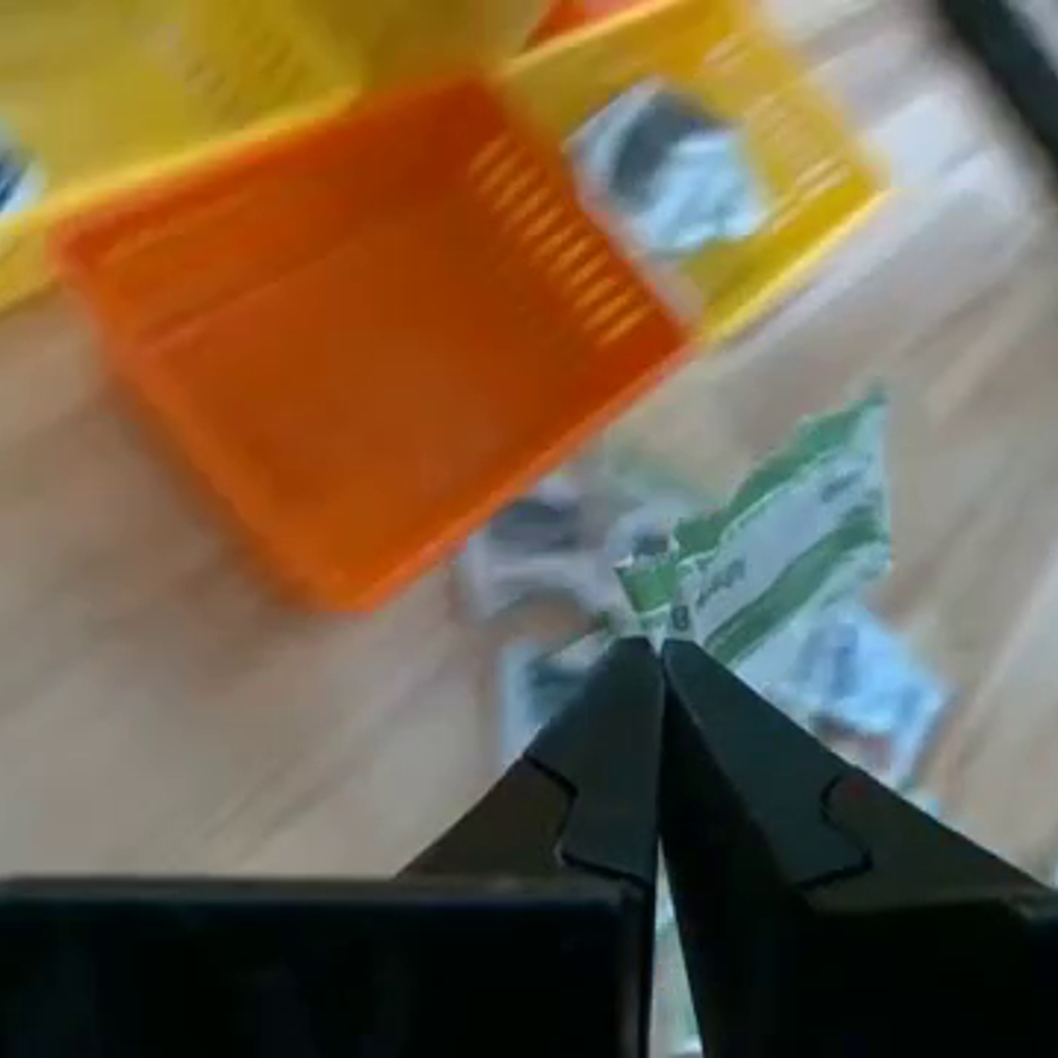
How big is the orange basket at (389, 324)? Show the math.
Physical size ≈ 11.3 cm
Edges: (245, 147), (518, 493)
Apparent size = √((518 − 245)² + (493 − 147)²) = 441 px
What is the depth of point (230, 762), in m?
0.248
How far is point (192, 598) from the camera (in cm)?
25.7
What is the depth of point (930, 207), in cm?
51.3
